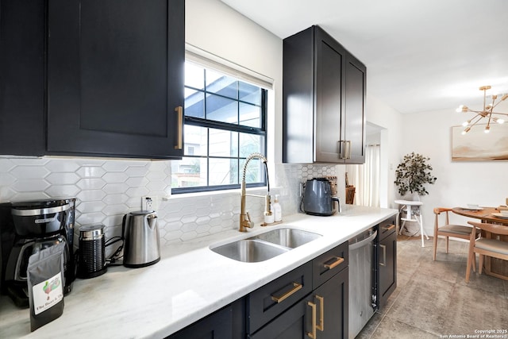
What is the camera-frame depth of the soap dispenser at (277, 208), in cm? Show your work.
Opposite edges: (275, 194), (280, 222)
True size across the view ≈ 21.1 cm
Size in pixels = √((280 - 275)² + (222 - 194)²) = 28 px
Focal length ≈ 240 px
Depth = focal length · true size / size in pixels = 240 · 21.1 / 28 = 180.9 cm
